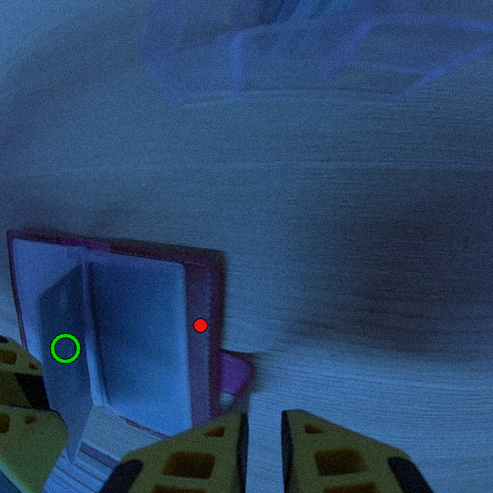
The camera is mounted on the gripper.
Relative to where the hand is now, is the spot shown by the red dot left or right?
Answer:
Left
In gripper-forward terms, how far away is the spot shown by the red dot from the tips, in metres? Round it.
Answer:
~0.05 m
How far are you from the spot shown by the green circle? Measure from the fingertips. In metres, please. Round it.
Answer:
~0.10 m
